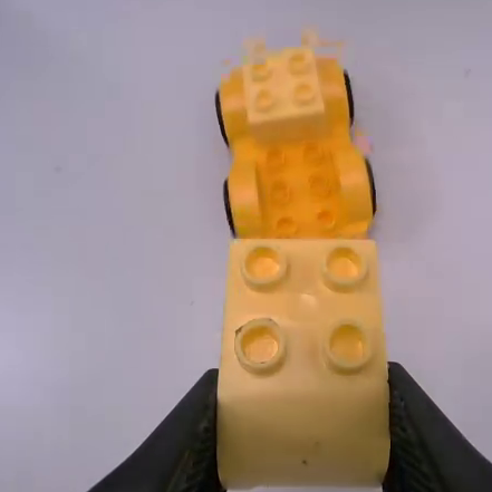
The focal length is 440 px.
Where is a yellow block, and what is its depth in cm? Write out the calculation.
Location: (302, 392)
Edges: (221, 364), (386, 364)
Size in the image = 386 − 221 = 165 px
Physical size ≈ 3.1 cm
Depth = focal length × physical size ÷ size in the image = 440 × 3.1 ÷ 165 = 8.3 cm
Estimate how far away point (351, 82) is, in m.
0.23
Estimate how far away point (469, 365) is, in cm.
17.1
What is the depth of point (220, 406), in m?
0.08
